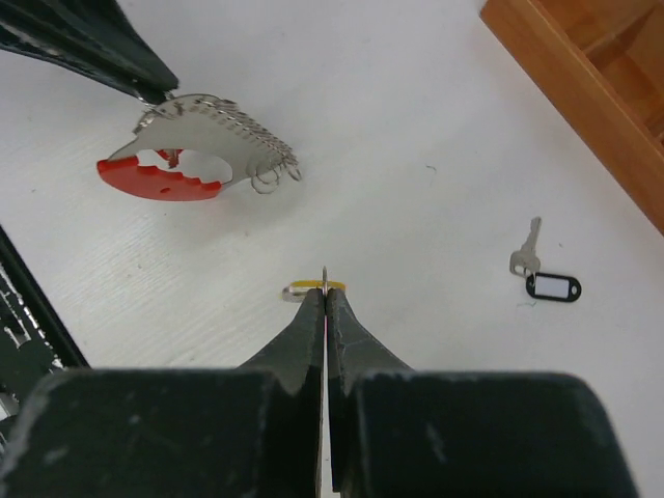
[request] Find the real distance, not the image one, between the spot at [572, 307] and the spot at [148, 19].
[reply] About 16.5 inches
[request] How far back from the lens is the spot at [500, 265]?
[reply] About 12.9 inches
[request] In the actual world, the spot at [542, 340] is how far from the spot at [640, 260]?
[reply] About 4.4 inches
